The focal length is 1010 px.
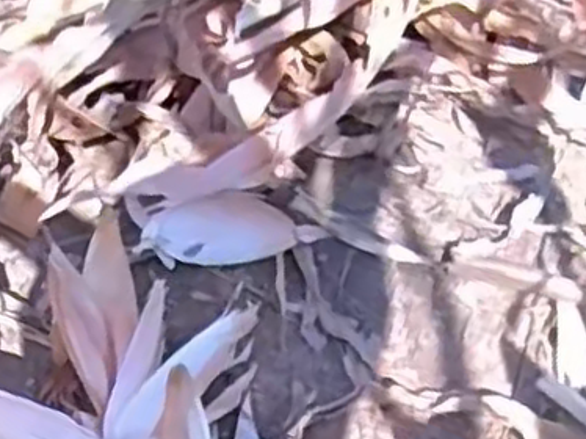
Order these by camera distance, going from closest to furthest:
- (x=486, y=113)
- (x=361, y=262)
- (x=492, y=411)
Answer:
(x=492, y=411) < (x=361, y=262) < (x=486, y=113)

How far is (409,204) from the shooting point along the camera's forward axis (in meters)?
1.260

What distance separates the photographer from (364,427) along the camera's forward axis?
100.9 cm

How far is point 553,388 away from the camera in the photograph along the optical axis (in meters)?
1.052

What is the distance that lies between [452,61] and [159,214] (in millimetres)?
441

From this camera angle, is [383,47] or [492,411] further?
[383,47]

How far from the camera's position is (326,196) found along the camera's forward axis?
126.3 centimetres

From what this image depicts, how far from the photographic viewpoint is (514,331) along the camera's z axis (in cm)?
113.5

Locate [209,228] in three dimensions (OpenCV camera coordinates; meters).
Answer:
(-0.095, 0.010, 1.154)

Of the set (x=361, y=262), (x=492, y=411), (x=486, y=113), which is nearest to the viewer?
(x=492, y=411)

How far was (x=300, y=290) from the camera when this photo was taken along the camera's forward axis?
44.42 inches

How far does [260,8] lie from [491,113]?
1.145 feet

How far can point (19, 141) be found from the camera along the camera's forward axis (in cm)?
117.1

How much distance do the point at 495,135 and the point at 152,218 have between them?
1.586ft

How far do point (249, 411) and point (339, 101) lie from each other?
0.373 metres

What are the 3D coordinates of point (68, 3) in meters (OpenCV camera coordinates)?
(-0.271, -0.257, 1.239)

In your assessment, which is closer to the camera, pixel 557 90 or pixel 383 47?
pixel 383 47

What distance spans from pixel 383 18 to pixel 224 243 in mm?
361

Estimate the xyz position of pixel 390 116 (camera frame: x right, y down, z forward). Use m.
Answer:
(0.118, -0.122, 1.247)

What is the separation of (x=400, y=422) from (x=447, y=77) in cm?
50.2

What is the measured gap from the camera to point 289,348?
1078 mm

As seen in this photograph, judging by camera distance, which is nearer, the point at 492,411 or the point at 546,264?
the point at 492,411

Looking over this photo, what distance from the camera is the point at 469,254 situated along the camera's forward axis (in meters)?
1.175
